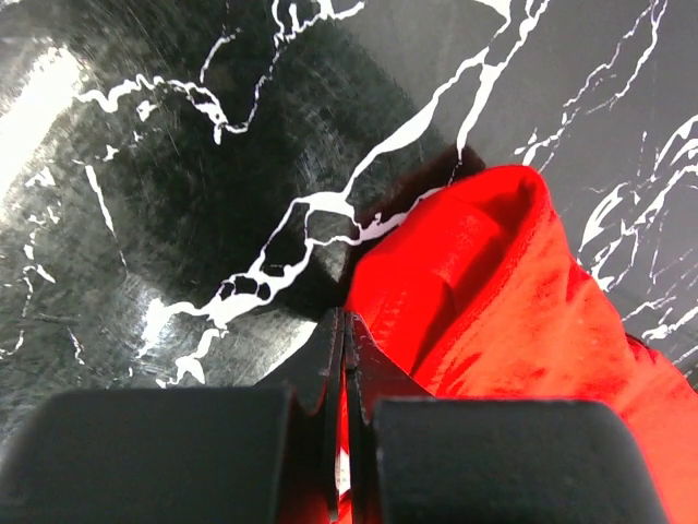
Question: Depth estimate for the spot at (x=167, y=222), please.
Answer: 12 cm

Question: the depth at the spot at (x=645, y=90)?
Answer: 16 cm

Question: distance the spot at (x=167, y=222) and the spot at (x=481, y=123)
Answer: 10 cm

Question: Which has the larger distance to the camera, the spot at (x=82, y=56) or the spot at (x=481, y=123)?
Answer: The spot at (x=481, y=123)

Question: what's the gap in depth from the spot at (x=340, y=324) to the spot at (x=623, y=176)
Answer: 5 cm

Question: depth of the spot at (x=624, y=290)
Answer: 21 cm

